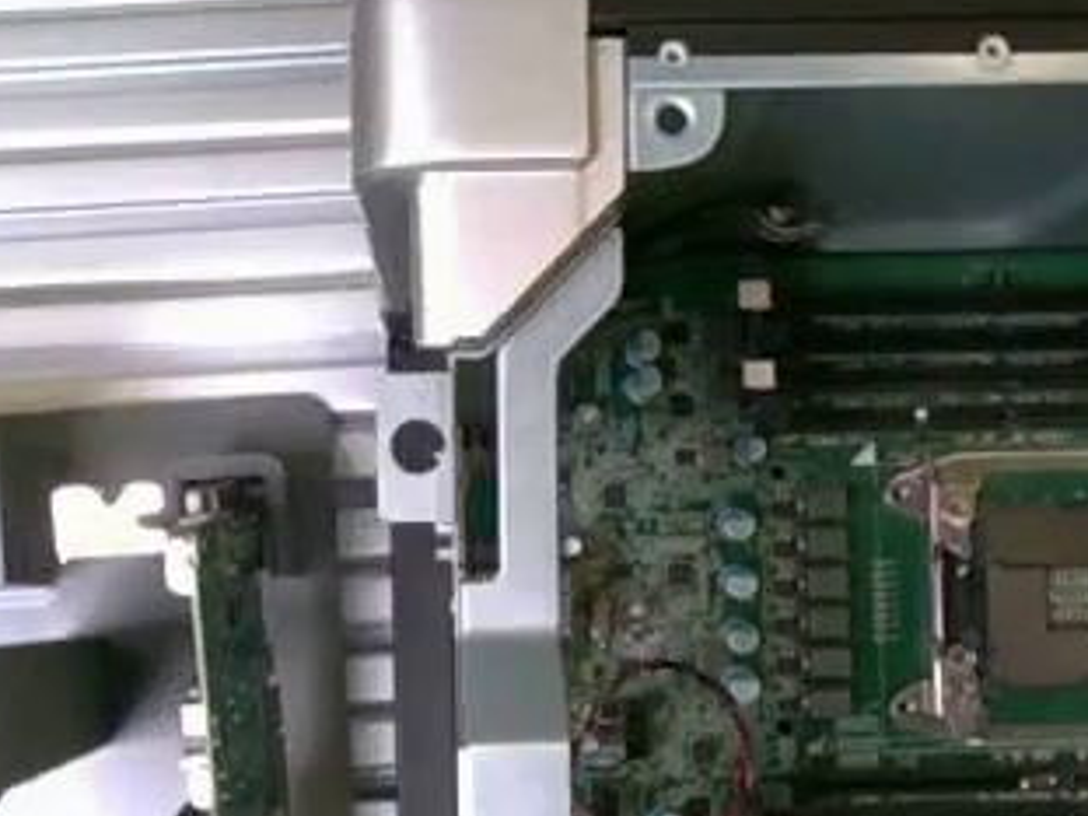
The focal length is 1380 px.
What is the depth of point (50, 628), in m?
0.37
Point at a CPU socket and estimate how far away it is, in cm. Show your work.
Position in the image: (1082, 604)
Edge pixels: (1069, 450), (1074, 737)
Size in the image = √((1074 - 1069)² + (737 - 450)²) = 287 px
Real size ≈ 7.5 cm
Depth = focal length · real size / size in the image = 1380 · 7.5 / 287 = 36.1 cm
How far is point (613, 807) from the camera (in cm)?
35.5
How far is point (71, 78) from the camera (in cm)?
38.3
